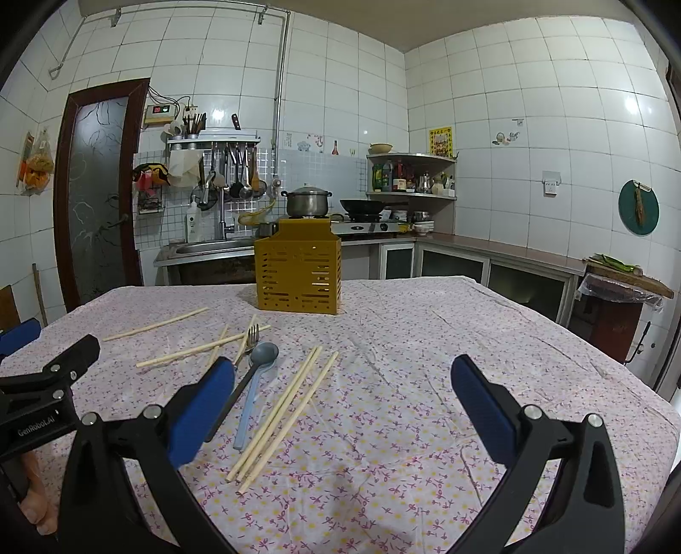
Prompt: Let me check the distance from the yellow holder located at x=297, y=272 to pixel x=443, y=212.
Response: about 1959 mm

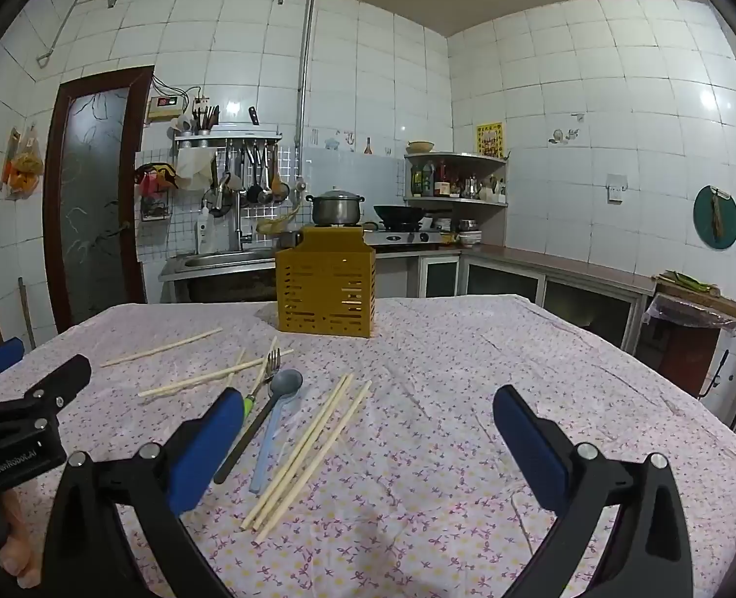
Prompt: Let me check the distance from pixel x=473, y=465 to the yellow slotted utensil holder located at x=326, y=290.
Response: about 326 mm

